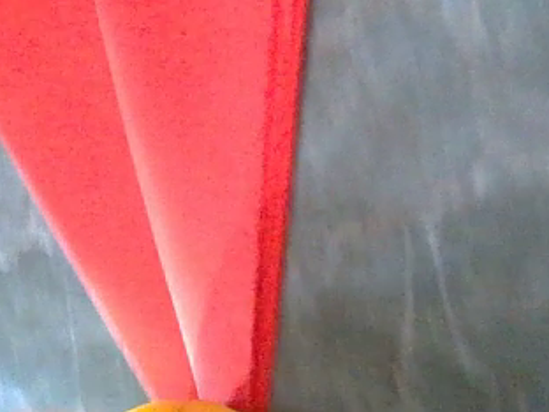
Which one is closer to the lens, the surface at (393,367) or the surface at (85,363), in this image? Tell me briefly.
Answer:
The surface at (393,367) is in front.
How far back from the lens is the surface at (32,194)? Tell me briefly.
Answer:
I'd estimate 4.1 in.
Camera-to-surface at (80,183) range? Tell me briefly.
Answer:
3.8 in.
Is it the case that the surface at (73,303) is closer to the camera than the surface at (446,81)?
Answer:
No.
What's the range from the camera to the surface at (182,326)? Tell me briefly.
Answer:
I'd estimate 3.6 in.
